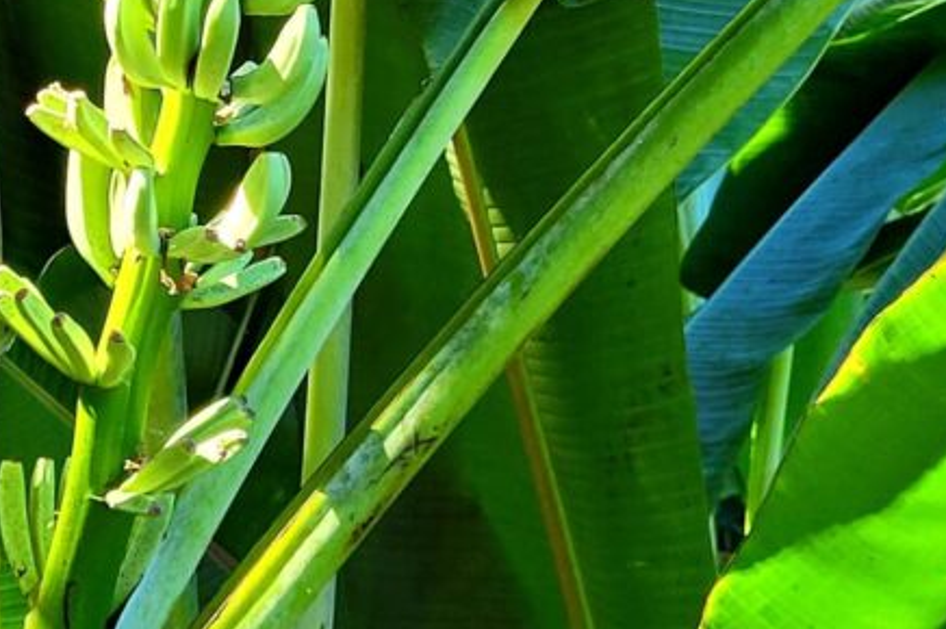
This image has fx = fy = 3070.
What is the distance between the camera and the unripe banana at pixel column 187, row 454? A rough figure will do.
1.2 meters

